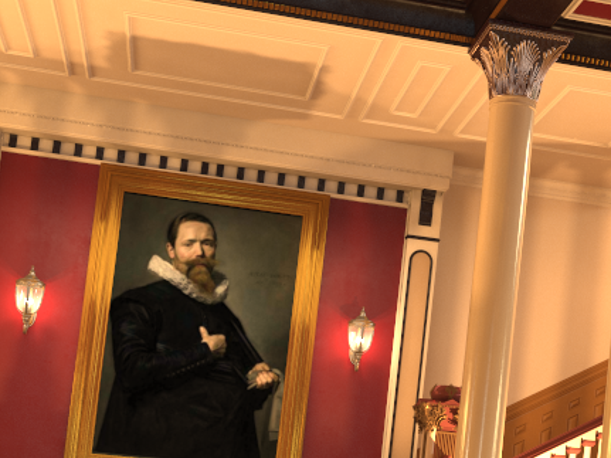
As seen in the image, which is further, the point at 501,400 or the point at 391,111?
the point at 391,111

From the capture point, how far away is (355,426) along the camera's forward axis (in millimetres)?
13765

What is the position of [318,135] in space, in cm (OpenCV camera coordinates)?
(14, -101, 1401)

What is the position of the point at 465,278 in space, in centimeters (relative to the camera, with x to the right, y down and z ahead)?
(190, 58, 1452)

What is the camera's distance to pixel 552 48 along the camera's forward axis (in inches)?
374

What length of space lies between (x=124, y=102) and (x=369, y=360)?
387cm

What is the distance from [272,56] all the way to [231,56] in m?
0.41

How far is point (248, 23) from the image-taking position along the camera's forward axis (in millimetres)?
11298

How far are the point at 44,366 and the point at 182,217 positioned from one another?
2.20 meters

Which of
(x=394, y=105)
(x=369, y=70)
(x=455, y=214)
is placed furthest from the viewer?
(x=455, y=214)

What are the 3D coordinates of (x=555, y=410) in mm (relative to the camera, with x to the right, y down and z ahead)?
(2981, 2126, 14297)

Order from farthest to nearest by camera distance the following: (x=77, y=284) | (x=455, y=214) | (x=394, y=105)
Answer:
(x=455, y=214)
(x=77, y=284)
(x=394, y=105)

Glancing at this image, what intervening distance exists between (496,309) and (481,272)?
31 cm

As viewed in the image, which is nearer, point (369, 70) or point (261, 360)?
point (369, 70)

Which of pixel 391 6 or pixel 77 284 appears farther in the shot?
pixel 77 284

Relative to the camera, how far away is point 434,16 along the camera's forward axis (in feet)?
32.8

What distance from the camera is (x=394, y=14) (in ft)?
32.7

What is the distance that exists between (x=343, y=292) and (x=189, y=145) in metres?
2.34

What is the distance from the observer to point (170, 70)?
41.7 ft

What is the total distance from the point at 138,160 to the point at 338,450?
3.91 m

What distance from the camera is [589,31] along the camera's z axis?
33.0ft

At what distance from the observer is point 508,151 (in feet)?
30.9

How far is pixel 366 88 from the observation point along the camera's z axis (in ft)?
41.1
